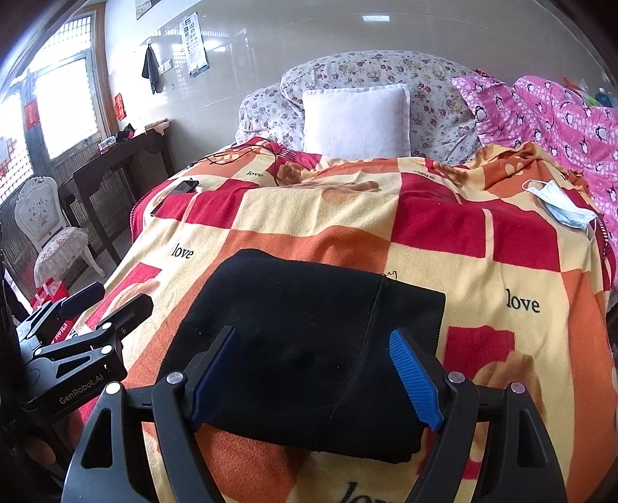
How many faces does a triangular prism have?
Five faces

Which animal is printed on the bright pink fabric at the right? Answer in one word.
Penguin

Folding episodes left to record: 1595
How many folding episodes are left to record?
There are 1595 folding episodes left to record.

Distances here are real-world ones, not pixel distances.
distance the spot at x=369, y=354 and the spot at x=258, y=85
Roughly is fine.
1.47 metres.

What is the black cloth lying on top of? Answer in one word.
Blanket

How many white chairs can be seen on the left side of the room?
One chair

Figure out whether the spot at x=251, y=344 or the blanket located at x=482, y=309 is nearer the camera.
The spot at x=251, y=344.

